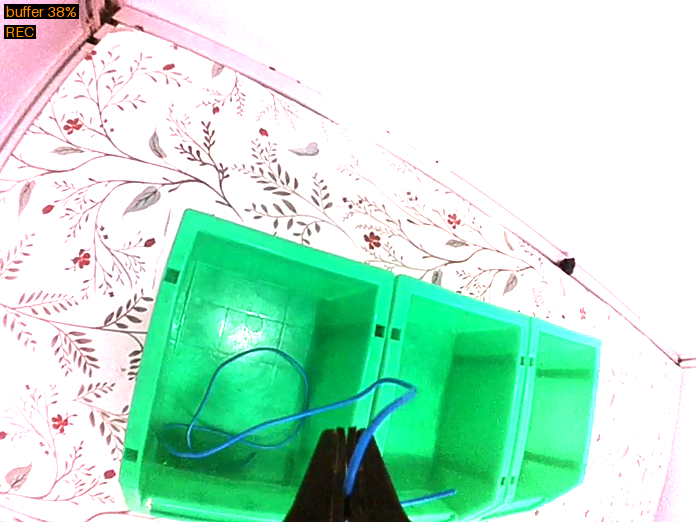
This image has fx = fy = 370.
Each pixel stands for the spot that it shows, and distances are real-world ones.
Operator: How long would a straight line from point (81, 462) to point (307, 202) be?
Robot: Best guess: 0.257 m.
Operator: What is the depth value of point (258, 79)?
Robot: Somewhere near 0.307 m.
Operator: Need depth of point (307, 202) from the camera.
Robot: 0.287 m, roughly.
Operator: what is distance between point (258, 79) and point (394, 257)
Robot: It's about 0.202 m.
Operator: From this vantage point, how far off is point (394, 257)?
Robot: It's 0.307 m away.
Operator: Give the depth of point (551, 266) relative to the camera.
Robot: I'd say 0.393 m.
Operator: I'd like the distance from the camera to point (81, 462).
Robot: Around 0.179 m.
